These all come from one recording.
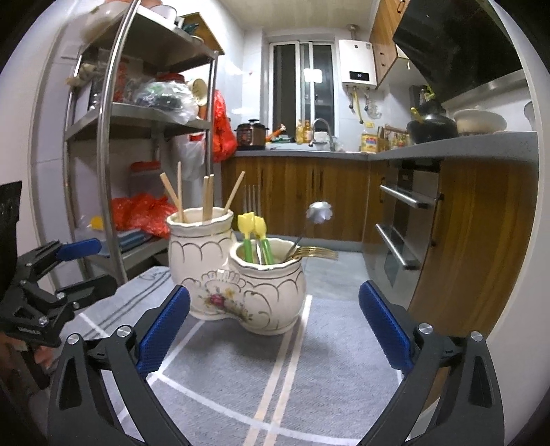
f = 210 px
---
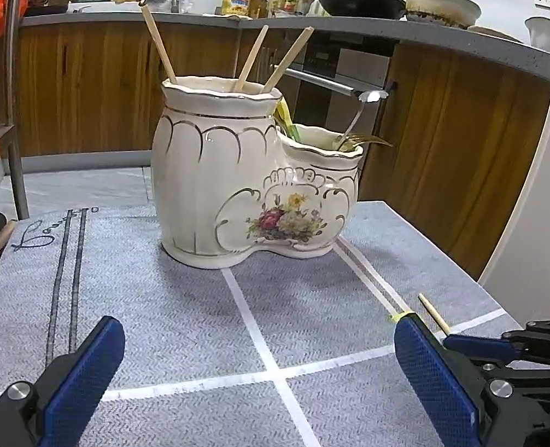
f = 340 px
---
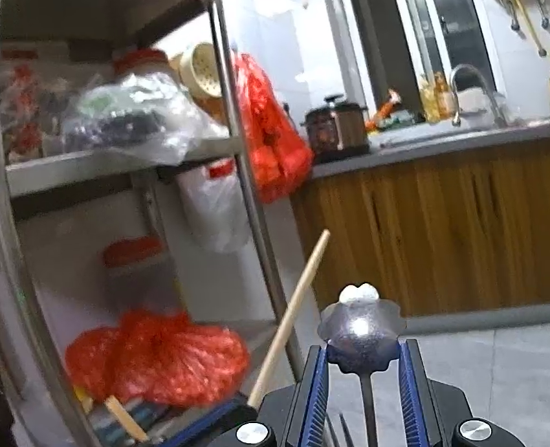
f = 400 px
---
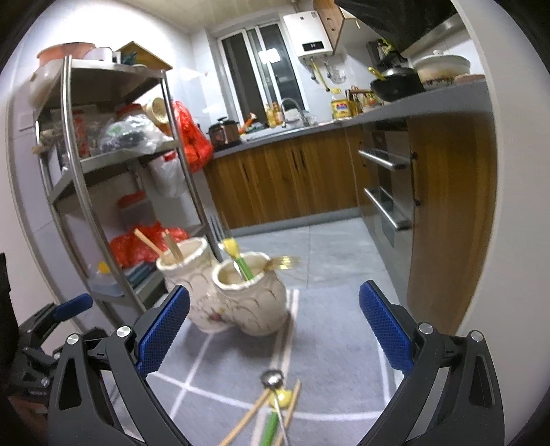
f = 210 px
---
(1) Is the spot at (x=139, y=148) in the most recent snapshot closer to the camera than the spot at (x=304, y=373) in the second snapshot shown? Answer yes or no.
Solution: No.
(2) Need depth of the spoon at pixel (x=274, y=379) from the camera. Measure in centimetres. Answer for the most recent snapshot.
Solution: 20 centimetres.
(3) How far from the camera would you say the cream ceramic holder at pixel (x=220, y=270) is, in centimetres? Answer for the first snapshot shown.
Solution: 22 centimetres.
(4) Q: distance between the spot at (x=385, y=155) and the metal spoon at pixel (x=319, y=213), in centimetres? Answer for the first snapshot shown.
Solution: 94 centimetres.
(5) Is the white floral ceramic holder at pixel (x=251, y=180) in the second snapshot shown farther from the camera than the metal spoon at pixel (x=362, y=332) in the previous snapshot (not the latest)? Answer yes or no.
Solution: Yes.
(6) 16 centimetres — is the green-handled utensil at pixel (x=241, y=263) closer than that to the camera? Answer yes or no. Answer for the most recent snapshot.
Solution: No.
